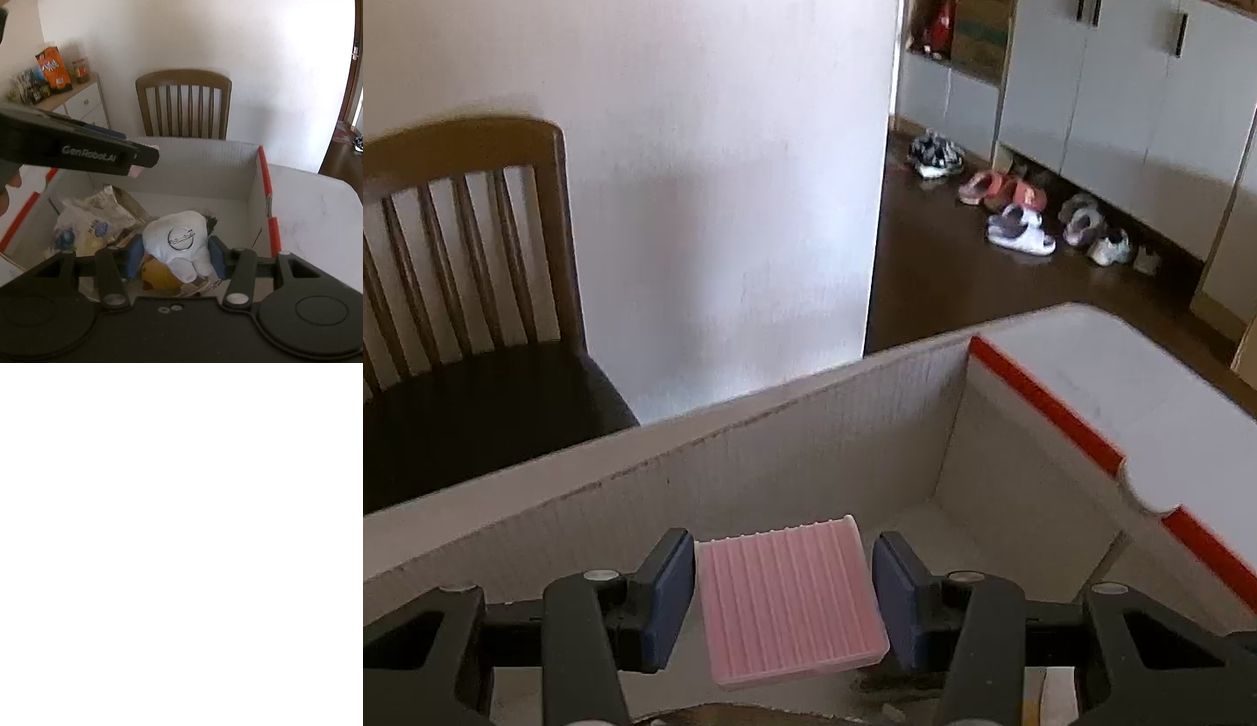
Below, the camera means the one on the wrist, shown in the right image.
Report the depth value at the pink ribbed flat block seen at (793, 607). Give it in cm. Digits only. 12.8
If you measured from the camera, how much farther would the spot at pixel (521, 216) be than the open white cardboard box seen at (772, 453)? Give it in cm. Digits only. 60.4
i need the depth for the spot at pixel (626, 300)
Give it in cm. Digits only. 107.1
